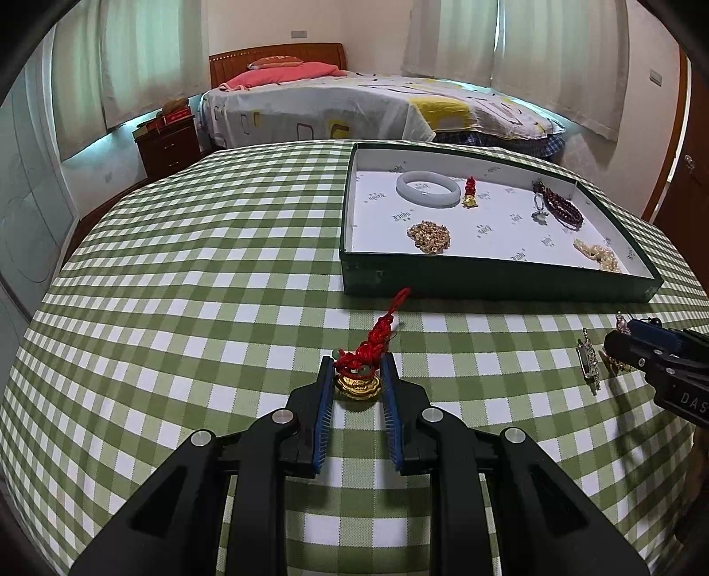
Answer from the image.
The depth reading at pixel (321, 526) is 3.3 in.
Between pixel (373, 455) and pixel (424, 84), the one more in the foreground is pixel (373, 455).
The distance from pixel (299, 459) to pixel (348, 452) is 2.2 in.
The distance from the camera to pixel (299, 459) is 2.4 in.
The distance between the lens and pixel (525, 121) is 34.8 in.
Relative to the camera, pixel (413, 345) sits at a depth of 5.8 in.
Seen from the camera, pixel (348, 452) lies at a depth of 4.3 in.
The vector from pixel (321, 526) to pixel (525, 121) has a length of 57.0 in.
